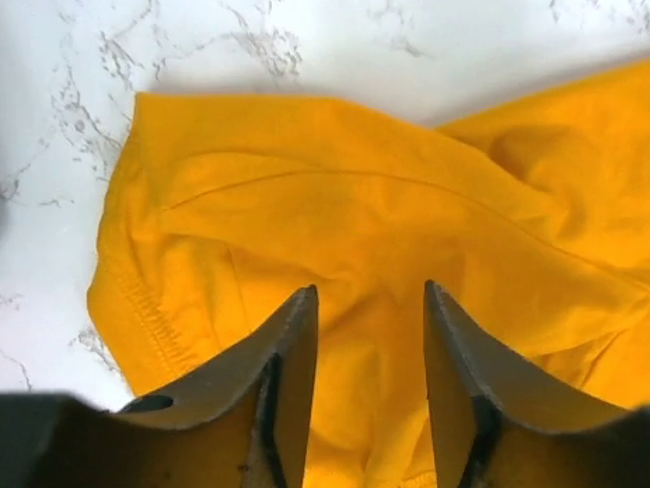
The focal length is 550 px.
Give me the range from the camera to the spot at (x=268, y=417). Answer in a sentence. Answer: The range from the camera to the spot at (x=268, y=417) is 7.9 cm.
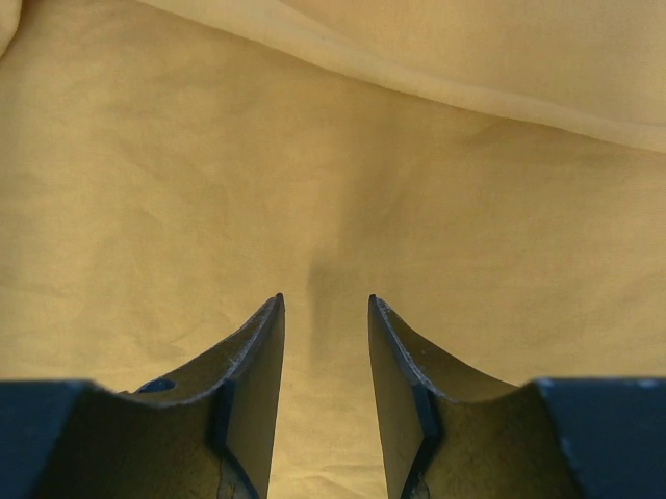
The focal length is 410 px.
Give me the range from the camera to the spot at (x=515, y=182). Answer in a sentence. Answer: The range from the camera to the spot at (x=515, y=182) is 17.0 cm.
